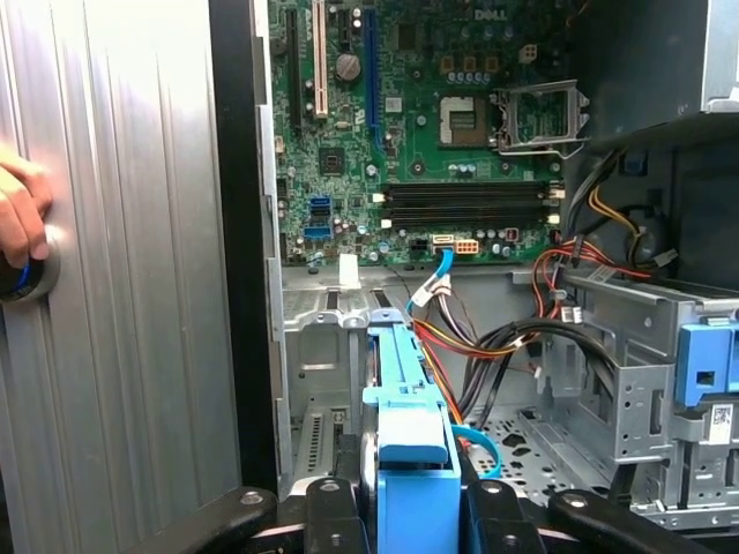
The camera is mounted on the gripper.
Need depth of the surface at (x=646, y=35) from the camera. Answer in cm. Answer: 29.2 cm.
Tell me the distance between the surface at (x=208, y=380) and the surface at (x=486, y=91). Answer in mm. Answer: 353 mm.
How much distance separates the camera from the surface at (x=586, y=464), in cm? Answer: 34.9 cm.
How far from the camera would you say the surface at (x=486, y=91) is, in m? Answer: 0.380 m.
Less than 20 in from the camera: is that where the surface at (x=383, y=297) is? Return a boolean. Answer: True
